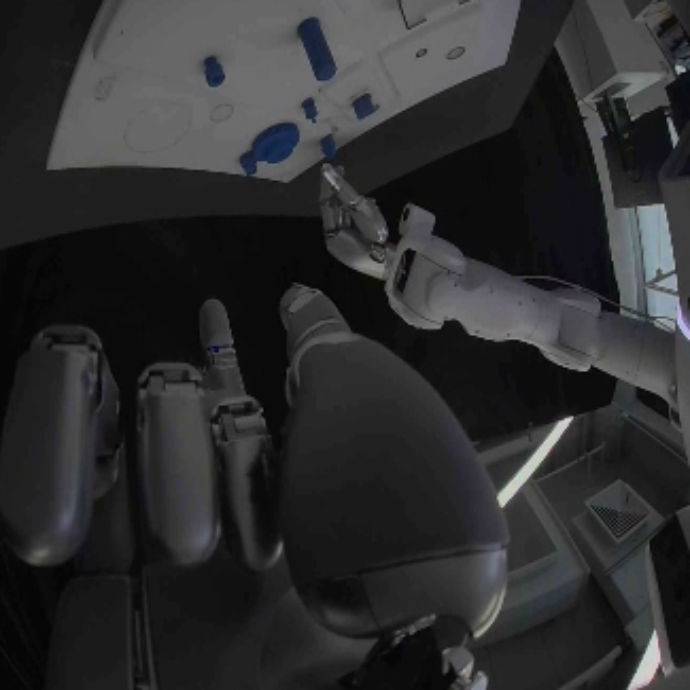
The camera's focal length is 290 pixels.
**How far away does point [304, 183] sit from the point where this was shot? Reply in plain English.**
The distance between the lens and point [304, 183] is 53.4cm.

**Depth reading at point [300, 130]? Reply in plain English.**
Point [300, 130] sits 32.9cm from the camera.

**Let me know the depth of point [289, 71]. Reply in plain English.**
Seen from the camera, point [289, 71] lies at a depth of 19.7cm.

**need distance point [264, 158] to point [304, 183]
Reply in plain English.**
As the crow flies, point [264, 158] to point [304, 183] is 22.6cm.

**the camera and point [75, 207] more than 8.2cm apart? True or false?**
true

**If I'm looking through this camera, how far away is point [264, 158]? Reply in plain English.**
From the lens, point [264, 158] is about 32.0cm away.

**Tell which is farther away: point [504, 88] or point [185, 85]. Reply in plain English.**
For point [504, 88] versus point [185, 85], the deeper object is point [504, 88].

